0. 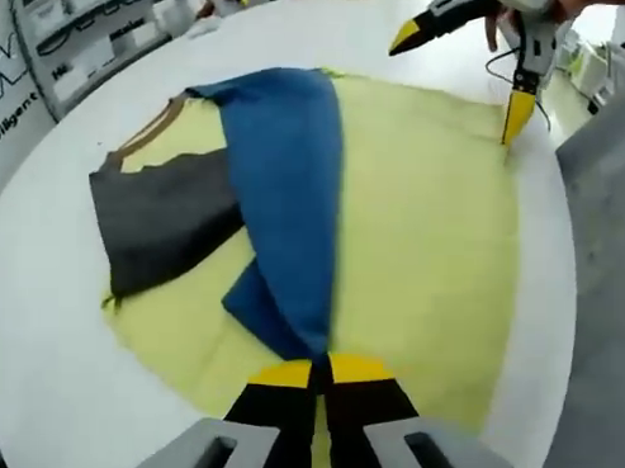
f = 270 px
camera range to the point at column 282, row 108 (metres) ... 0.253
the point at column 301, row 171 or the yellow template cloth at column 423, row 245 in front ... yellow template cloth at column 423, row 245
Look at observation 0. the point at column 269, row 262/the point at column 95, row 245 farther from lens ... point at column 95, row 245
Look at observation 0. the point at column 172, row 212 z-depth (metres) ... 0.180
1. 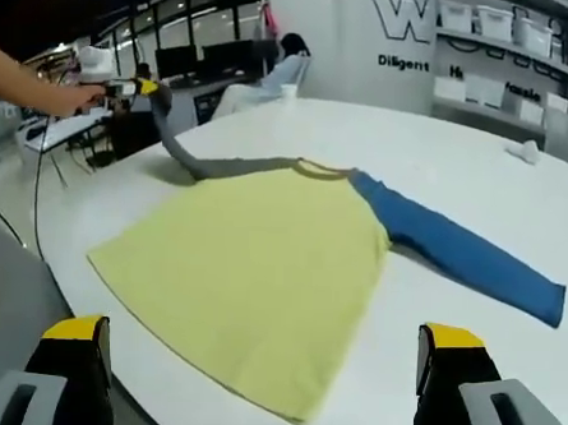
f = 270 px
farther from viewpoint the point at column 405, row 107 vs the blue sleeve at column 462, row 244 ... point at column 405, row 107
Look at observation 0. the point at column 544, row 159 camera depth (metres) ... 0.193
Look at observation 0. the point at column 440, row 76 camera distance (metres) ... 0.297
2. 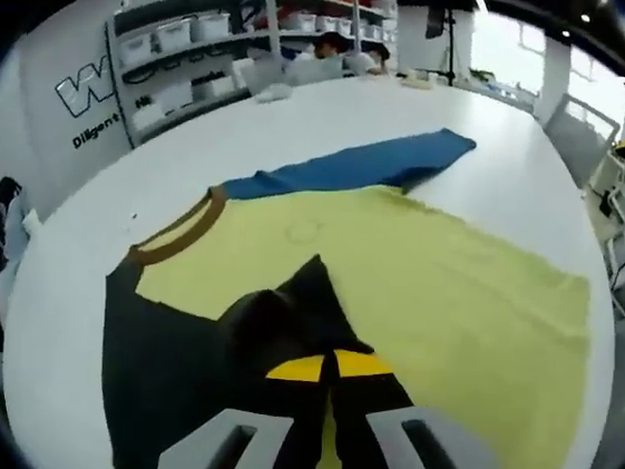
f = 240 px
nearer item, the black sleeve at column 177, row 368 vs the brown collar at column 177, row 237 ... black sleeve
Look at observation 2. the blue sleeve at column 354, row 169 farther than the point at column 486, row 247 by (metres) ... 0.103
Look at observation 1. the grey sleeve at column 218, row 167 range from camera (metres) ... 0.544
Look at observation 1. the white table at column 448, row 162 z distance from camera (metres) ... 0.567
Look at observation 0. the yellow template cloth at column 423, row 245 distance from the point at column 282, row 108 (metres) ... 0.194
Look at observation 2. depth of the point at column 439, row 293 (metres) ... 0.146
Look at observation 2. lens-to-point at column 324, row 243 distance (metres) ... 0.193
